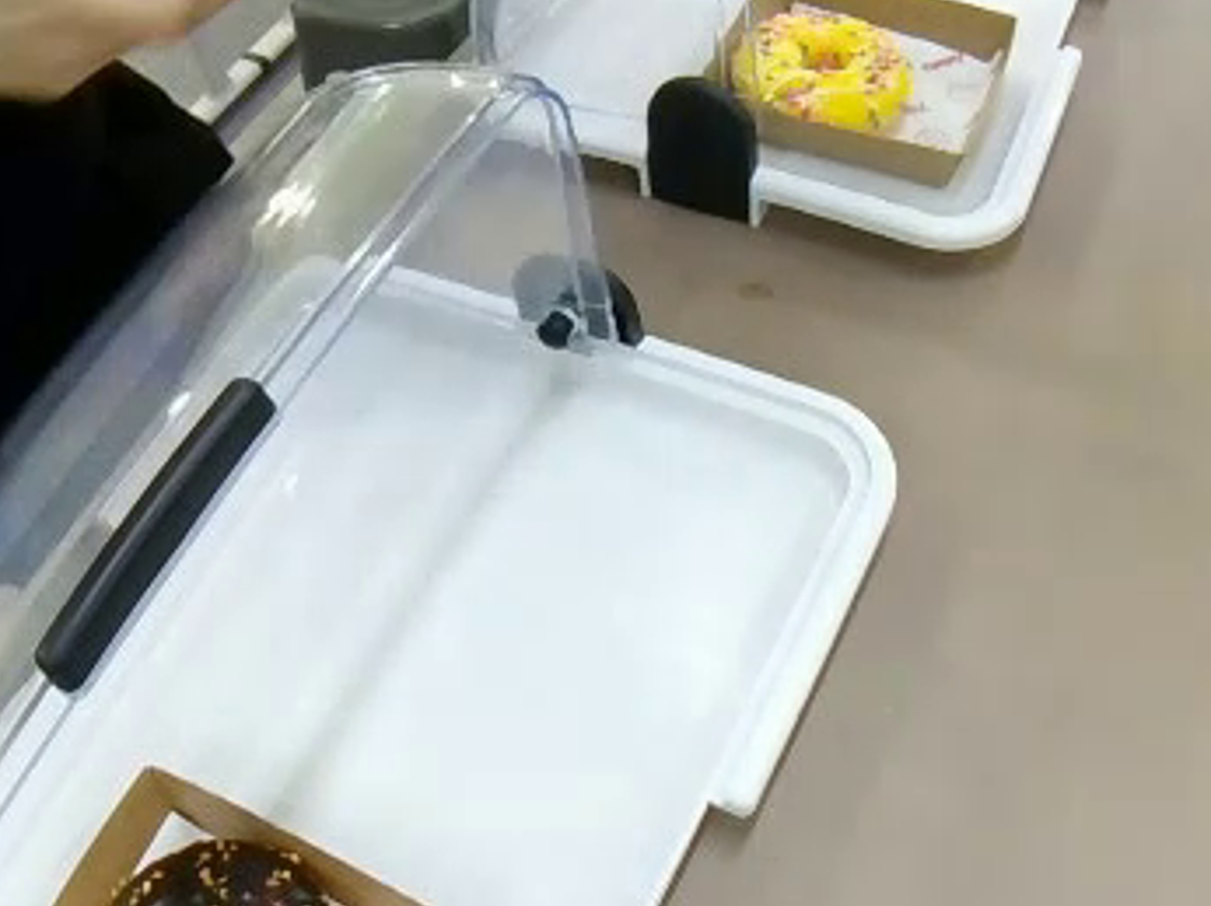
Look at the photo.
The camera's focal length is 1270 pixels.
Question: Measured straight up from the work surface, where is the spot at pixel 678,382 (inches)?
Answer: 0.9 in

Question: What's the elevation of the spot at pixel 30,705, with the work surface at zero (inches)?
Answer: 7.5 in

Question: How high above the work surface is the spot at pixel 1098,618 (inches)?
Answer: 0.0 in

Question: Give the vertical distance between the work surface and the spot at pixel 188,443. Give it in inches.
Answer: 7.9 in

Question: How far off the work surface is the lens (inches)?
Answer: 17.4 in

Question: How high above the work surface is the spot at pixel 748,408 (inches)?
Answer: 0.9 in

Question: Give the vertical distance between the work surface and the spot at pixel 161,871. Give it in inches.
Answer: 1.4 in

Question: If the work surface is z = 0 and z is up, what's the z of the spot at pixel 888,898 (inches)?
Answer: 0.0 in

